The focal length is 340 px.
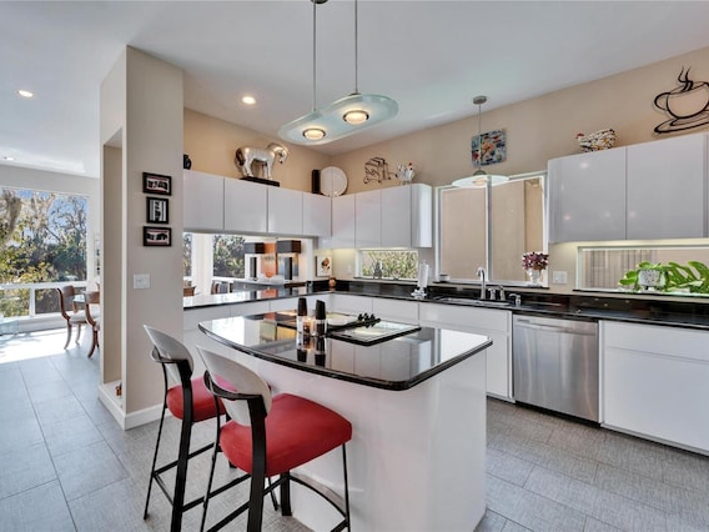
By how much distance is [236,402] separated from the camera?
1192 mm

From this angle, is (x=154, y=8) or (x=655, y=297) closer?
(x=154, y=8)

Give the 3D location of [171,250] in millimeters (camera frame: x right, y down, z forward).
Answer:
(-1619, -137, 2915)

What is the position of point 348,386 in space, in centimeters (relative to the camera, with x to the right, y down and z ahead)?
(-3, 54, 150)

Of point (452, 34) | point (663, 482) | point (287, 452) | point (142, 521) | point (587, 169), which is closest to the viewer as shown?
point (287, 452)

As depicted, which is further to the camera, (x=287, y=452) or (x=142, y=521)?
(x=142, y=521)

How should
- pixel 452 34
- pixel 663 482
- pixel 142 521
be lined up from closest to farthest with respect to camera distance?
pixel 142 521 → pixel 663 482 → pixel 452 34

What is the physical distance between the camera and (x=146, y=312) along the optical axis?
2.76m

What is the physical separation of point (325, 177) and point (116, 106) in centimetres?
282

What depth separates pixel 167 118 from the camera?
287 cm

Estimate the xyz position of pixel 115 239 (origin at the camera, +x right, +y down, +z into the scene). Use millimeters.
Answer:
(-2366, -264, 3242)

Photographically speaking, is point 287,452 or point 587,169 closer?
point 287,452

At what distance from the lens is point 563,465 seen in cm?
229

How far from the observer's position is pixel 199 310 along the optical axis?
125 inches

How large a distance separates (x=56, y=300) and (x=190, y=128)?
16.8ft

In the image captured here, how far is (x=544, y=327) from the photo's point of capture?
2978 millimetres

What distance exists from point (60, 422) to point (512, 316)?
4.03 m

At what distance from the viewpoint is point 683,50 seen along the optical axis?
2.83 metres

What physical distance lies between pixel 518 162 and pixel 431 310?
187 cm

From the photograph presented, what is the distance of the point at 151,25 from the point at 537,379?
13.7ft

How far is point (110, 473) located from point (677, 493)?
3.45 m

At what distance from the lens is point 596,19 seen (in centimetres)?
244

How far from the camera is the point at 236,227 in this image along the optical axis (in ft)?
12.4
